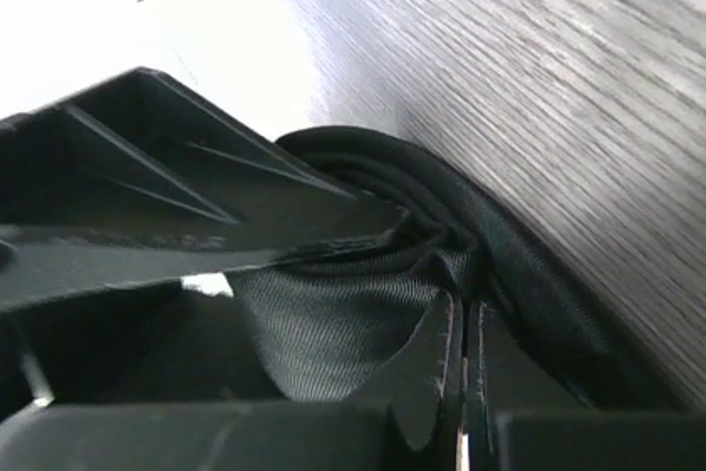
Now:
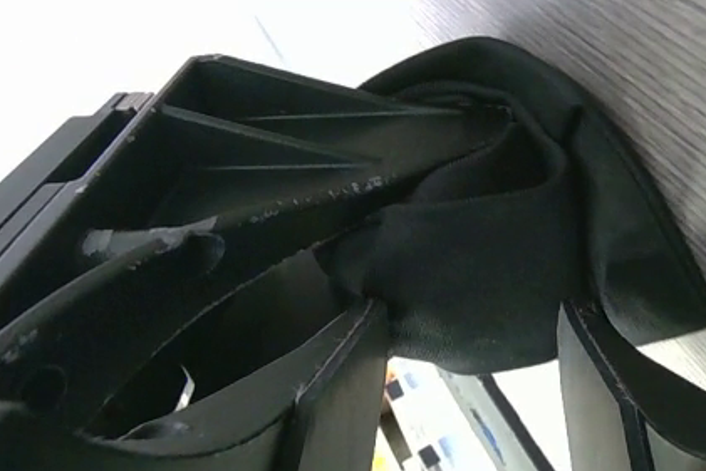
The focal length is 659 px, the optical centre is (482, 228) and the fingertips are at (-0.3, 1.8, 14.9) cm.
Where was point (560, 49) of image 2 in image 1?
[454, 112]
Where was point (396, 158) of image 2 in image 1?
[260, 223]
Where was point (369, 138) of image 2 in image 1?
[250, 194]
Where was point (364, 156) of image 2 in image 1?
[233, 211]
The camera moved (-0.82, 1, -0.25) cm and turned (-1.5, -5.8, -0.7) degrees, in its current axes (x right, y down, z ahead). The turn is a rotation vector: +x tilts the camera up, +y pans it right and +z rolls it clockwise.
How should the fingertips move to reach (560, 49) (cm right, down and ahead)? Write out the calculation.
Same point in image 1: (454, 112)
Lens distortion: small
Corrected for the turn = (454, 112) rotated by (1.5, 5.8, 0.7) degrees = (522, 94)
Parallax in y = 94 − 49 = 45 px
Pixels from centre = 94 − 228 = -134 px
Depth = (focal length × move down − pixels from centre × move ahead) ÷ parallax = (659 × 1 − (-134) × (-0.25)) ÷ 45 = (659 − 33.5) ÷ 45 = 625.5 ÷ 45 = 13.9 cm
Right of the camera = (x − centre x) × depth ÷ focal length = (560 − 482) × 13.9 ÷ 659 = 1.6 cm
Down from the camera = (y − centre y) × depth ÷ focal length = (49 − 228) × 13.9 ÷ 659 = -3.8 cm
Offset = (right, down, depth) − fingertips = (1.6, -3.8, 13.9) − (-0.3, 1.8, 14.9) = (1.9, -5.6, -1.0) cm
Is that point where the fingertips would close? no
